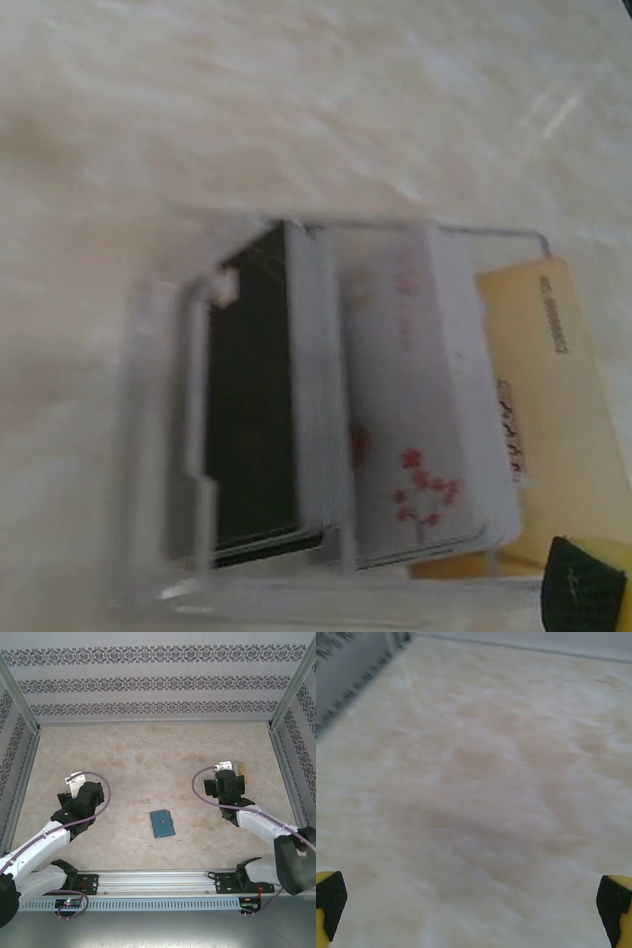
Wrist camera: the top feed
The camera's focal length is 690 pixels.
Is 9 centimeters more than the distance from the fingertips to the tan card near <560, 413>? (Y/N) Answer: N
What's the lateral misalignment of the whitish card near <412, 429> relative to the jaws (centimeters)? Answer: right 4.5 centimeters
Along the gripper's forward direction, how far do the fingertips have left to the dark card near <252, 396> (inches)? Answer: approx. 3.2 inches
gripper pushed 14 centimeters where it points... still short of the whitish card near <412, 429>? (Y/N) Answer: N
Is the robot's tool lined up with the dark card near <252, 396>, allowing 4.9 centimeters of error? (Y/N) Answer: Y
